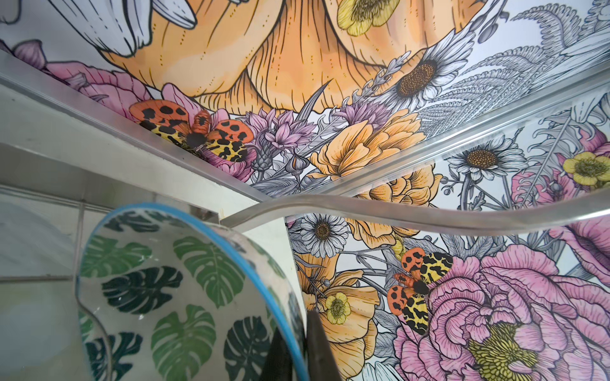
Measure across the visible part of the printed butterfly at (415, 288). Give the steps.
Actual size ≈ 13.2 cm
Opposite edges: (404, 318), (429, 254)
Size in pixels = sqrt((429 - 404)^2 + (318 - 254)^2) = 69 px
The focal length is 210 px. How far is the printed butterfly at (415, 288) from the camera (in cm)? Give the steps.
Depth = focal length * actual size / size in pixels = 210 * 13.2 / 69 = 40.2 cm
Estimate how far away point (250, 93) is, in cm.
23.9
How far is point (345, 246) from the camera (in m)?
0.505
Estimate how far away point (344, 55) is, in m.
0.229
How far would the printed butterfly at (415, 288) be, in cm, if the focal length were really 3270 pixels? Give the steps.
Depth = focal length * actual size / size in pixels = 3270 * 13.2 / 69 = 625.6 cm
